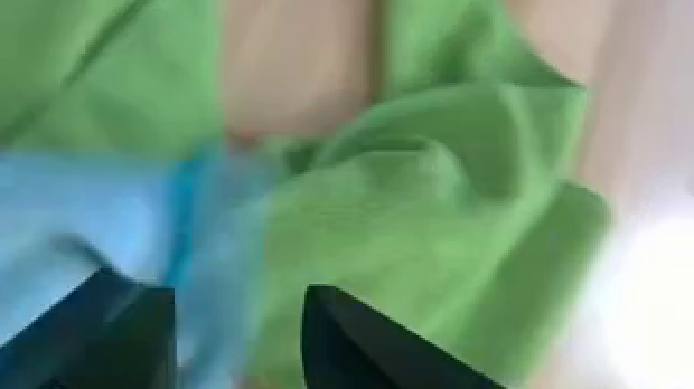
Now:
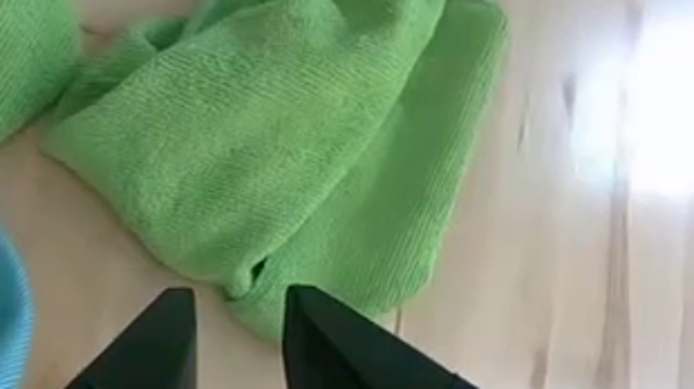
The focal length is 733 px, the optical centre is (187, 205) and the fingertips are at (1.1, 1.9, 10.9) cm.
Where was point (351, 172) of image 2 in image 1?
[441, 325]
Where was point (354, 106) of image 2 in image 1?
[459, 265]
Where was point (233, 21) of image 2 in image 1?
[367, 161]
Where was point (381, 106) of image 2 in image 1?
[480, 270]
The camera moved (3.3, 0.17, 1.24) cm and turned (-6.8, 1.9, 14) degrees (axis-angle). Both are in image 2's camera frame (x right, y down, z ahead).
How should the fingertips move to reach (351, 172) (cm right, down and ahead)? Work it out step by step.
Match in image 1: (441, 325)
Lens distortion: small
Corrected for the turn = (441, 325) rotated by (6.8, -1.9, -14) degrees = (423, 176)
Shift in x = 423 - 351 = 72 px
Pixels from centre = 423 - 187 = 236 px
Depth = (focal length * move right - pixels from centre * move ahead) / shift = (733 * 3.3 - 236 * 1.24) / 72 = (2418.9 - 292.64) / 72 = 2126.26 / 72 = 29.5 cm
Right of the camera = (x - centre x) * depth / focal length = (351 - 187) * 29.5 / 733 = 6.6 cm
Down from the camera = (y - centre y) * depth / focal length = (172 - 205) * 29.5 / 733 = -1.3 cm
From the fingertips = (right, down, depth) - fingertips = (6.6, -1.3, 29.5) - (1.1, 1.9, 10.9) = (5.5, -3.2, 18.6) cm
Between the fingers? no
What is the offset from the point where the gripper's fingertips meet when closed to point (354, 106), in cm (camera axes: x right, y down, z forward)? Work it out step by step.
Match in image 1: (459, 265)
Lens distortion: small
Corrected for the turn = (459, 265) rotated by (6.8, -1.9, -14) degrees = (428, 115)
Shift in x = 428 - 354 = 74 px
Pixels from centre = 428 - 187 = 241 px
Depth = (focal length * move right - pixels from centre * move ahead) / shift = (733 * 3.3 - 241 * 1.24) / 74 = (2418.9 - 298.84) / 74 = 2120.06 / 74 = 28.6 cm
Right of the camera = (x - centre x) * depth / focal length = (354 - 187) * 28.6 / 733 = 6.5 cm
Down from the camera = (y - centre y) * depth / focal length = (106 - 205) * 28.6 / 733 = -3.9 cm
From the fingertips = (right, down, depth) - fingertips = (6.5, -3.9, 28.6) - (1.1, 1.9, 10.9) = (5.4, -5.8, 17.7) cm
Between the fingers? no
